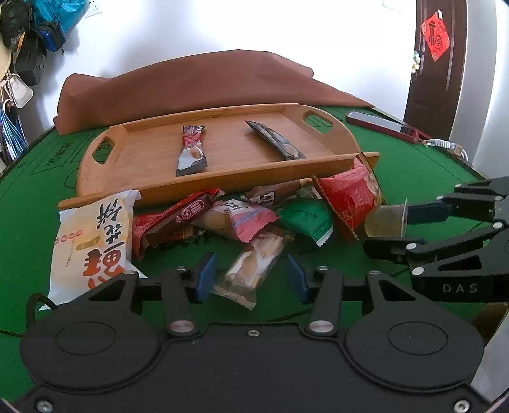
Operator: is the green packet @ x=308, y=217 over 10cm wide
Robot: no
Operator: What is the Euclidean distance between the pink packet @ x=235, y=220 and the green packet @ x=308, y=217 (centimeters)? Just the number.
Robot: 5.5
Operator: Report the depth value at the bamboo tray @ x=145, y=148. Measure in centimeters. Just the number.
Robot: 32.2
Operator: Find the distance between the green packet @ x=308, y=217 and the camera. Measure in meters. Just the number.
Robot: 0.178
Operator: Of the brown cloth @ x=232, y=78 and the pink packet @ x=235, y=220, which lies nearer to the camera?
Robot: pink packet
